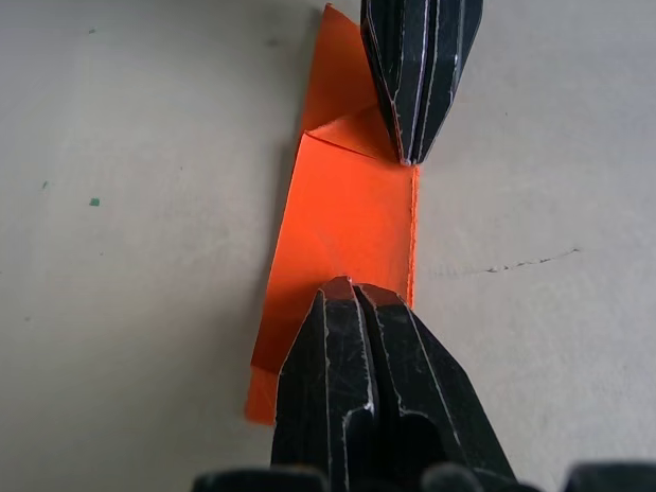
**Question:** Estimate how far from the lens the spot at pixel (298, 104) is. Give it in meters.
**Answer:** Its depth is about 0.134 meters.

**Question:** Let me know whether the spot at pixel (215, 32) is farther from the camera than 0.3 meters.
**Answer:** no

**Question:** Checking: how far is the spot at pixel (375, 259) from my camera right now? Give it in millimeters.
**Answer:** That's 111 millimeters.

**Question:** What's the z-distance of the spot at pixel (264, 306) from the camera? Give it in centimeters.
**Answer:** Estimated at 10.3 centimeters.

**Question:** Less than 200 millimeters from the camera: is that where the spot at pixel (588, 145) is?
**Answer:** yes

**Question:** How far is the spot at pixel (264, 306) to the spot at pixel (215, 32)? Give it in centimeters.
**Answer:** Approximately 10.2 centimeters.

